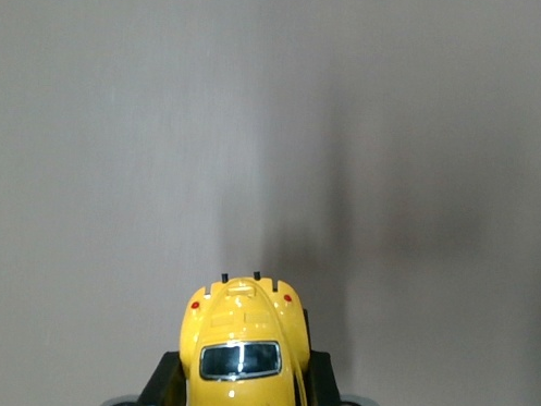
[request] From where this photo was taken, how far away is the surface at (57, 260)?
[A] 0.24 metres
[B] 0.52 metres
[C] 0.36 metres
[D] 0.76 metres
[reply] [A] 0.24 metres
[request] Could you estimate how far the surface at (349, 4) is from the camera?
[A] 0.12 metres
[B] 0.22 metres
[reply] [B] 0.22 metres
[request] distance camera the car at (243, 373)
[A] 0.13 metres
[B] 0.24 metres
[reply] [A] 0.13 metres
